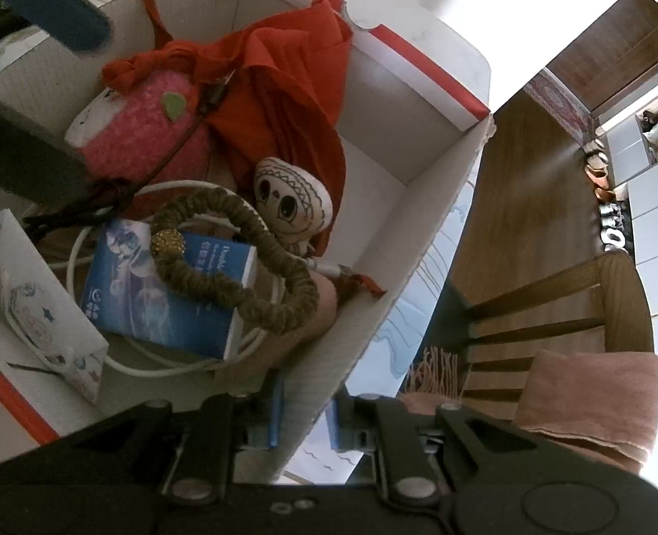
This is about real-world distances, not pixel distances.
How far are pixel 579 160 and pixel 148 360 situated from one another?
98.32 inches

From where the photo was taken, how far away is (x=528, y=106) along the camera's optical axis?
6.042ft

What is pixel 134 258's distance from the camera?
147mm

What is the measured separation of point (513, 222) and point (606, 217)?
2.983ft

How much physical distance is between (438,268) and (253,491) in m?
0.256

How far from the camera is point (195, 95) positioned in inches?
6.49

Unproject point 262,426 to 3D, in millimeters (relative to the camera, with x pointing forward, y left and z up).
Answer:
(88, 17, -40)

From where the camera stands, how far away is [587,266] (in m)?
0.422

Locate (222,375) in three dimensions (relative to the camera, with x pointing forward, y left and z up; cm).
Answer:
(18.1, 5.5, -5.5)

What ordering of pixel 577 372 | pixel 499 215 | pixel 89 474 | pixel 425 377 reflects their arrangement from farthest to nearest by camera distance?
pixel 499 215, pixel 425 377, pixel 577 372, pixel 89 474

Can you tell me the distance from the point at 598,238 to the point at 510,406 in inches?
71.87

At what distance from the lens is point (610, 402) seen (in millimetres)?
301

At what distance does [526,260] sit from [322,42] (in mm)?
1442

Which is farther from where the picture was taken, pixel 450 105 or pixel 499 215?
pixel 499 215

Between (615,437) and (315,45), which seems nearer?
(315,45)

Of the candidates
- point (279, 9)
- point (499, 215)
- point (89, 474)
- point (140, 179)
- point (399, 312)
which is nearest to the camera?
point (89, 474)

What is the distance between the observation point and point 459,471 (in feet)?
0.200

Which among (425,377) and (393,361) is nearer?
(393,361)

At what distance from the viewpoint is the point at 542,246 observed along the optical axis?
1.447 m

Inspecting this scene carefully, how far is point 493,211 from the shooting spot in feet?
4.521

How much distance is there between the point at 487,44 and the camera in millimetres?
962

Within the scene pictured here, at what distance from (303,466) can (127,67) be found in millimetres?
235

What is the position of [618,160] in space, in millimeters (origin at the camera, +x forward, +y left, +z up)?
(1863, -1911, 744)
